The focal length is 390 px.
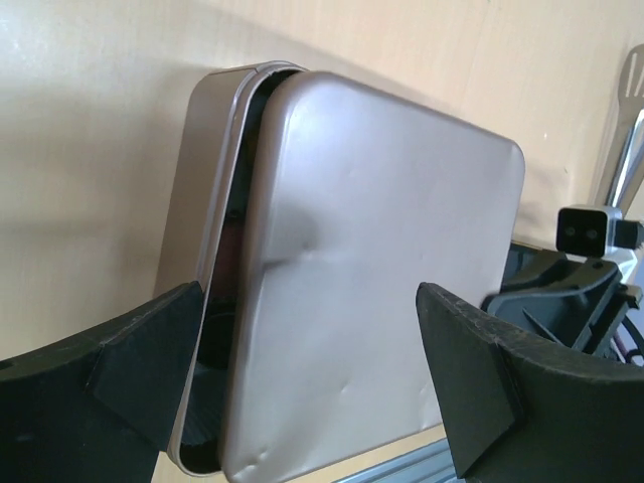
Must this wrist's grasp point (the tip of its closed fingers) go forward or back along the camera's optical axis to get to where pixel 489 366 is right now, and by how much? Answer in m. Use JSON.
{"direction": "back", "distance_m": 0.062}

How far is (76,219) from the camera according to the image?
16.8 cm

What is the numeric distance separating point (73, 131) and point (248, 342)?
0.366ft

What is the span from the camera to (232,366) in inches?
5.95

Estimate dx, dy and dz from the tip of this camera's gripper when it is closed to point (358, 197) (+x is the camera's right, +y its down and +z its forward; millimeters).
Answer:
(20, -36, 12)

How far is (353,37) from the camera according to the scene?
8.80 inches

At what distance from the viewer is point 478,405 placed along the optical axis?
9.4 cm

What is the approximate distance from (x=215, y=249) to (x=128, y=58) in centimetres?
9.3

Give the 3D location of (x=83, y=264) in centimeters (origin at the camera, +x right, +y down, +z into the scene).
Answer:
(-10.8, 0.8, 17.4)

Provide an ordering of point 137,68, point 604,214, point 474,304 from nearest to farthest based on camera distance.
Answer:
1. point 137,68
2. point 474,304
3. point 604,214

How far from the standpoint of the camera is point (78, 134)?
0.525 ft

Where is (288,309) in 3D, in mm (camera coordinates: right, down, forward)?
(-14, 24, 154)

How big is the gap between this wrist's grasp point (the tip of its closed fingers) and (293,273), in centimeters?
0.9

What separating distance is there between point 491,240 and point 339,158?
0.408ft

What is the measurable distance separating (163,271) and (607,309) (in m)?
0.302

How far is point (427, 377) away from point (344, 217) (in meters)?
0.121

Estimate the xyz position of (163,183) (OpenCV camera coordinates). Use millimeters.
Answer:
(-76, -30, 185)

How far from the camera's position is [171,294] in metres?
0.129

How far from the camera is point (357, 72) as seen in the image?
0.761 ft

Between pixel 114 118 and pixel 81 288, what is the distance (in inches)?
3.03

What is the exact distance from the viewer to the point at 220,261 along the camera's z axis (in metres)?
0.146

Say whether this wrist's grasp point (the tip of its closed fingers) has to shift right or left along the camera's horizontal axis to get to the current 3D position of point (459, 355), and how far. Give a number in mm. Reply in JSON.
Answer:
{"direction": "right", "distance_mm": 43}

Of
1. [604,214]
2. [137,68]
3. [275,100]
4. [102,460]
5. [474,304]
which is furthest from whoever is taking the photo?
[604,214]

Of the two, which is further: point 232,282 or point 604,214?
point 604,214

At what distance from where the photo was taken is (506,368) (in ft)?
0.261

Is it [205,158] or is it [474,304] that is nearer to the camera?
[205,158]

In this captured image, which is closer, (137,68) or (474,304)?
(137,68)
